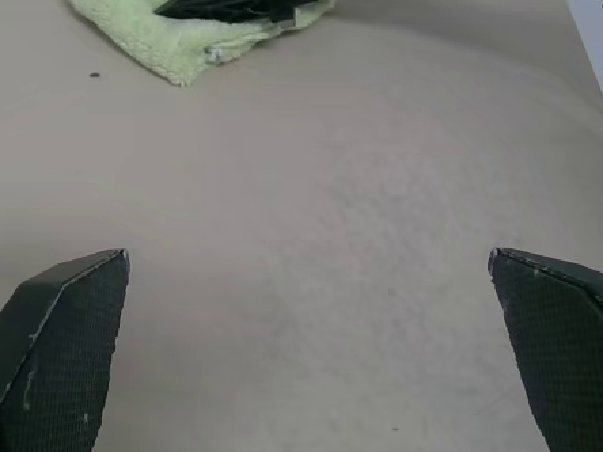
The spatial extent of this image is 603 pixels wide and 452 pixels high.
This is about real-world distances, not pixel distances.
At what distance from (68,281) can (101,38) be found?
0.741ft

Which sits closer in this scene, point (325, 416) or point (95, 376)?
point (95, 376)

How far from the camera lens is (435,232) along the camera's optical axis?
0.761ft

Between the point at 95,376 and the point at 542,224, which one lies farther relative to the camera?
the point at 542,224

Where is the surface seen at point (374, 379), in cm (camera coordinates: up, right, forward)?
(-5.2, 2.5, 18.6)

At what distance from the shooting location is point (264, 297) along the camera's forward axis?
19.5 centimetres

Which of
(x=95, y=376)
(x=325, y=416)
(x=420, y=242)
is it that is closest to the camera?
(x=95, y=376)

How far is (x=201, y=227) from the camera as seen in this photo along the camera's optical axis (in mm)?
207

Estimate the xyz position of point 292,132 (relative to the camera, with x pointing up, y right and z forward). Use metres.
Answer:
(0.044, -0.004, 0.251)

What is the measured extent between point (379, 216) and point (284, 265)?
5.1 cm

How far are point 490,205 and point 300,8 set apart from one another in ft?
0.48

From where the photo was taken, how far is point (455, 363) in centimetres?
19.7

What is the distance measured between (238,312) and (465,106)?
0.570 ft

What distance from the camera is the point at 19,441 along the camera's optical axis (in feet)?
0.20

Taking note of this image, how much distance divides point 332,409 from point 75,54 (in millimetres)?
203

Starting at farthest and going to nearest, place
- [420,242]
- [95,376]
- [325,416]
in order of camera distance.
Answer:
[420,242], [325,416], [95,376]

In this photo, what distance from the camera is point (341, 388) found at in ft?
0.59

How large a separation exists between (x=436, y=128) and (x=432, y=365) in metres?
0.13

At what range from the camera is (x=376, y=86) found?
0.28 meters

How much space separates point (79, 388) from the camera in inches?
2.97

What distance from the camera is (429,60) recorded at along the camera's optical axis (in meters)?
0.30

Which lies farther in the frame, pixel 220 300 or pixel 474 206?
pixel 474 206

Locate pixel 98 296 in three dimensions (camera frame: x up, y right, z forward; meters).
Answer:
(-0.012, -0.033, 0.085)
